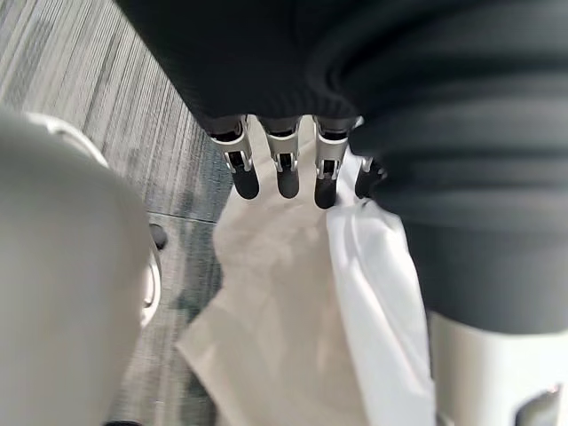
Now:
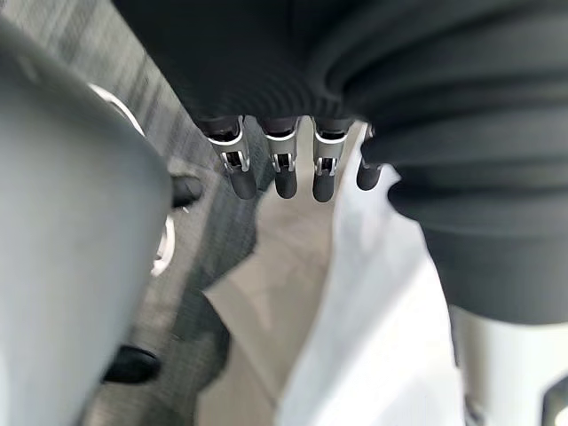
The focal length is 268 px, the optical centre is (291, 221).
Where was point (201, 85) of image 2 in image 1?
on the gripper
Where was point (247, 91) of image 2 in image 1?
on the gripper
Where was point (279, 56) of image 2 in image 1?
on the gripper
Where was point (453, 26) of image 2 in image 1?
on the gripper
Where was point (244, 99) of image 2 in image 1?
on the gripper
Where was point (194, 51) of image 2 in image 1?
on the gripper
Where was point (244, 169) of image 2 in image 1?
on the gripper
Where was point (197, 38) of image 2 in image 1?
on the gripper
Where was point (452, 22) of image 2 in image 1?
on the gripper
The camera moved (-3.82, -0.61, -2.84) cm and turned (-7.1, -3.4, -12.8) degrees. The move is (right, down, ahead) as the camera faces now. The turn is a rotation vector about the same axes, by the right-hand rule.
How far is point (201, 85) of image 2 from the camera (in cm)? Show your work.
In image 1: it moves with the camera, so can't triangulate
Estimated depth: about 7.8 cm
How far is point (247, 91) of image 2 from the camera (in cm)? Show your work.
In image 1: it moves with the camera, so can't triangulate
Estimated depth: about 7.8 cm
